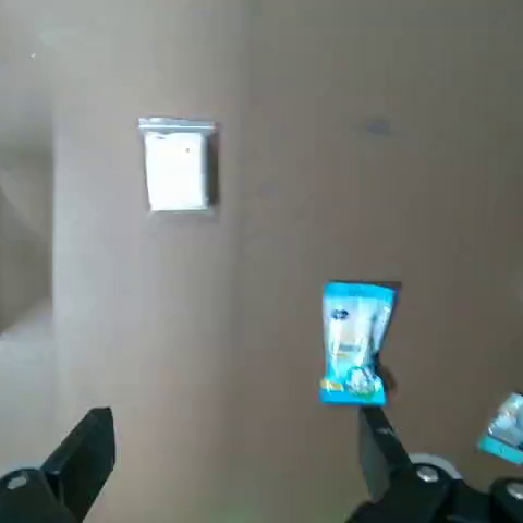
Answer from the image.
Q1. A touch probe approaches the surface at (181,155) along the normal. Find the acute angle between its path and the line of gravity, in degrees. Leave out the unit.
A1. 4

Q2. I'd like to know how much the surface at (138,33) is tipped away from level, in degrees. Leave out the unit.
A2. 0

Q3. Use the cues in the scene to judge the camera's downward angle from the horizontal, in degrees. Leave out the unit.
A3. 78

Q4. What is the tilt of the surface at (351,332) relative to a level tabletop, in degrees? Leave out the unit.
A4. 9

